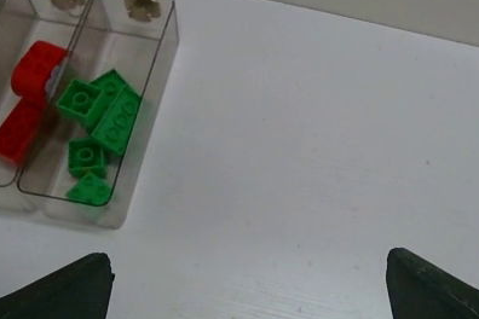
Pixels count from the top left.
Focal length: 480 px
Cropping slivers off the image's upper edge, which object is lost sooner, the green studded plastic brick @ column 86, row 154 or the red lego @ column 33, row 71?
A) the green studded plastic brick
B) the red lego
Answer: B
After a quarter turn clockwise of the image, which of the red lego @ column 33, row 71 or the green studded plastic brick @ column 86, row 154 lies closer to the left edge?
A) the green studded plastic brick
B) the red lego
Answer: A
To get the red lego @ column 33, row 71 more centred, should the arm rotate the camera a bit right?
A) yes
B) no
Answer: B
